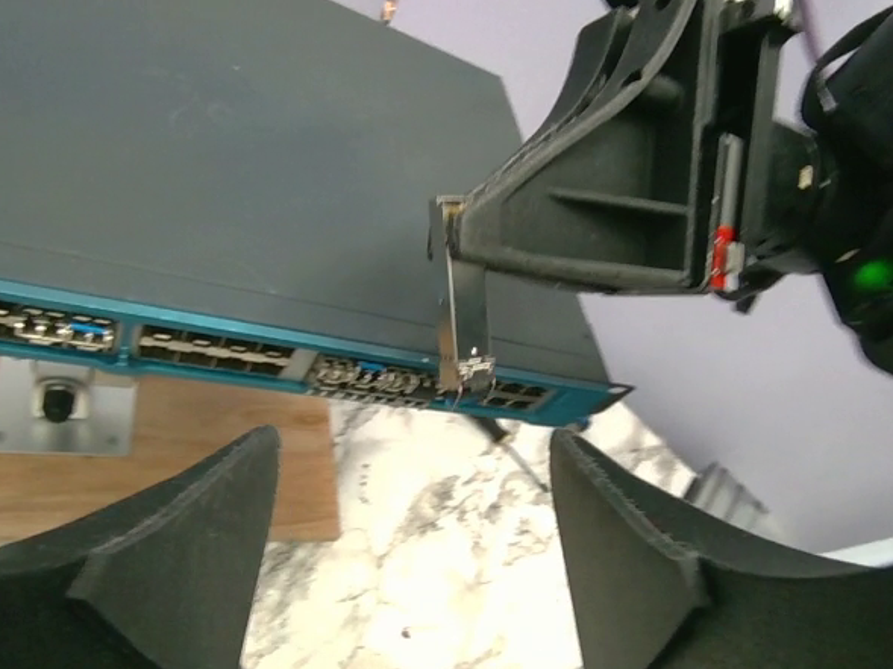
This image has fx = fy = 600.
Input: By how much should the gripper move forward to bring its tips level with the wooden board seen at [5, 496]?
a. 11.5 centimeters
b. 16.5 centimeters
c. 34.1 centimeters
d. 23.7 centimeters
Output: a.
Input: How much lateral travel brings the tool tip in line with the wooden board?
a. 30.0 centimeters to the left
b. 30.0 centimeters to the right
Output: a.
